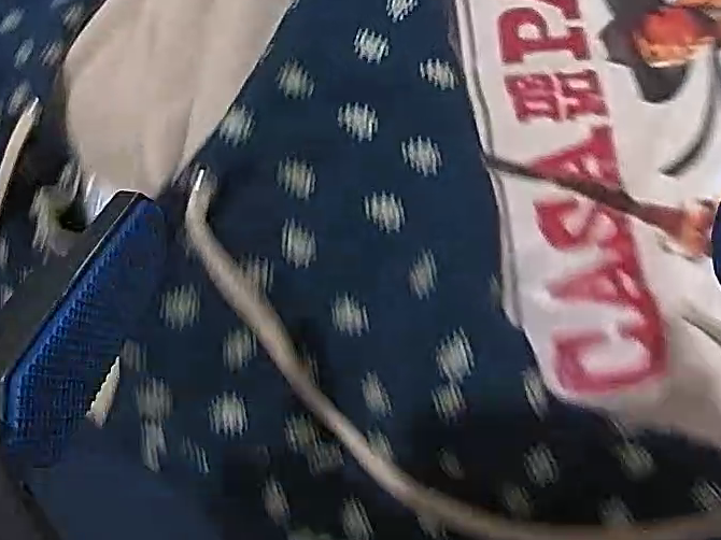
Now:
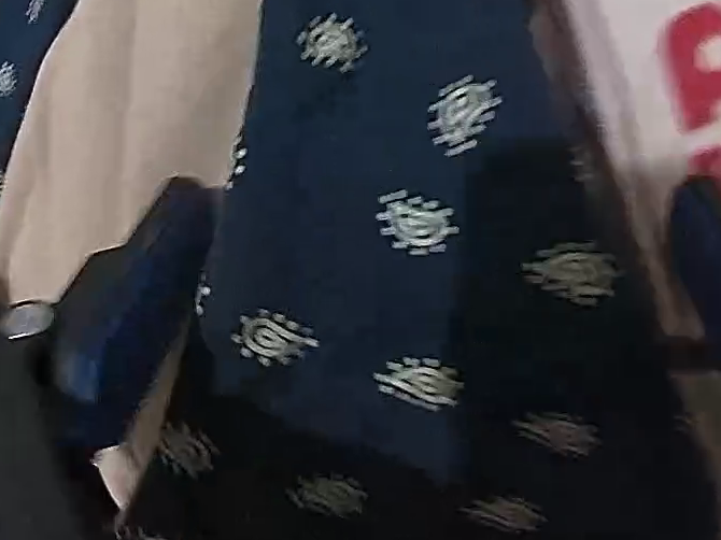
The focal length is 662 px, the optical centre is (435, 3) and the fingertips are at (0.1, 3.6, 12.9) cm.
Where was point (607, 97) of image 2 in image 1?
[465, 39]
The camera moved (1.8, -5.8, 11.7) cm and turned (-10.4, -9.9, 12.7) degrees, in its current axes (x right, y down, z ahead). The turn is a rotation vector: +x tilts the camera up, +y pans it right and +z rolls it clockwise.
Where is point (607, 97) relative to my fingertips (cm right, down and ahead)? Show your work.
Same point in image 1: (465, 39)
Lens distortion: small
Without the rotation = (465, 39) rotated by (10.4, 9.9, -12.7) degrees = (576, -102)
Disparity in y = -102 - 97 = -199 px
Pixels from centre = -102 - 3 = -105 px
Depth = (focal length × move down - pixels from centre × move ahead) / disparity = (662 × (-5.8) - (-105) × 11.7) / (-199) = (-3839.6 - (-1228.5)) / (-199) = -2611.1 / (-199) = 13.1 cm
Right of the camera = (x - centre x) × depth / focal length = (607 - 435) × 13.1 / 662 = 3.4 cm
Down from the camera = (y - centre y) × depth / focal length = (97 - 3) × 13.1 / 662 = 1.9 cm
From the fingertips = (right, down, depth) - fingertips = (3.4, 1.9, 13.1) - (0.1, 3.6, 12.9) = (3.3, -1.7, 0.2) cm
Between the fingers? maybe
